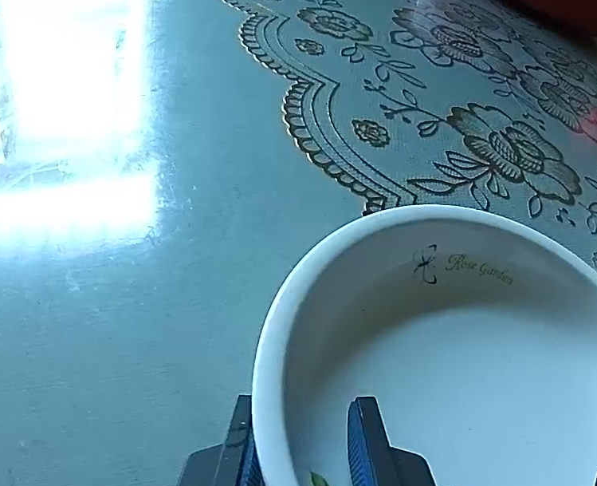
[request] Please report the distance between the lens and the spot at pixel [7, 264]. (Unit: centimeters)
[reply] 14.2 centimeters
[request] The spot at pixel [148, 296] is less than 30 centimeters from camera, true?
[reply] yes
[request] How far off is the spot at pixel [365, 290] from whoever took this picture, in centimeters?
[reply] 14.1 centimeters
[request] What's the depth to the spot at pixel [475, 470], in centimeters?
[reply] 12.3 centimeters
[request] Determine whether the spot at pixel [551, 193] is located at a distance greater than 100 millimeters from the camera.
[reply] yes
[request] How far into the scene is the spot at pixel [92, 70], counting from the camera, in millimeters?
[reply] 226 millimeters
